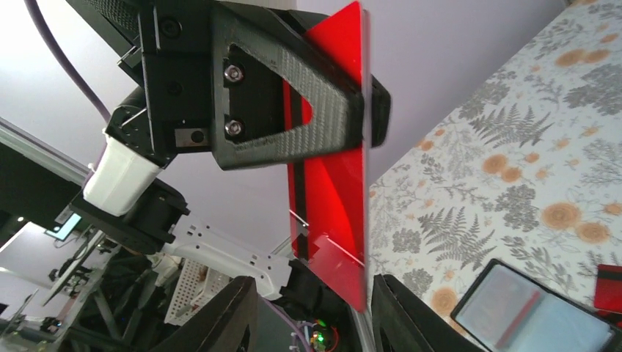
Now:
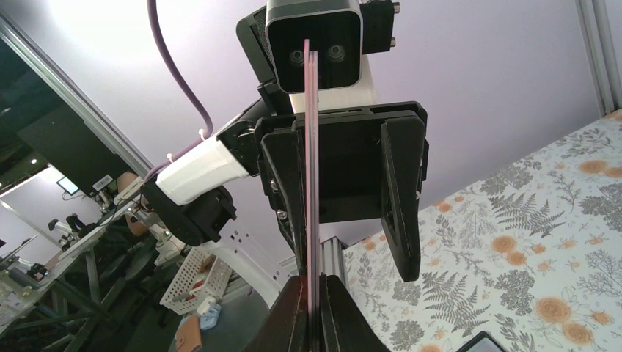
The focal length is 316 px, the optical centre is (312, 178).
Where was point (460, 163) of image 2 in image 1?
[432, 96]
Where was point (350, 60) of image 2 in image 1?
moved
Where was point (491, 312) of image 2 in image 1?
[497, 237]
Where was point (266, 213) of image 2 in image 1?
[246, 200]
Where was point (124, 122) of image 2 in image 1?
[64, 143]
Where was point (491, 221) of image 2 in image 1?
[477, 144]
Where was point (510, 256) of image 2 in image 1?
[504, 174]
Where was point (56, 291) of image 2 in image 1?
[75, 339]
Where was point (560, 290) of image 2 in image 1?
[564, 193]
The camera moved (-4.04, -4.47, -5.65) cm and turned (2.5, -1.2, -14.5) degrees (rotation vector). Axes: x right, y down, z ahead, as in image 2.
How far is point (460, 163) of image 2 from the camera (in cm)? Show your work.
Match in image 1: (432, 96)
Lens distortion: small
Without the rotation = (432, 96) rotated by (-2.5, 1.2, 14.5) degrees = (454, 143)
Shift in y = 143 − 163 = -20 px
Pixels from centre = 143 − 178 = -35 px
Depth = (focal length × move down − pixels from centre × move ahead) ÷ shift = (316 × (-4.47) − (-35) × (-5.65)) ÷ (-20) = (-1412.52 − 197.75) ÷ (-20) = -1610.27 ÷ (-20) = 80.5 cm
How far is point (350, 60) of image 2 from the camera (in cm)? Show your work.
Match in image 1: it moved, so can't triangulate
Depth ≈ 15.2 cm
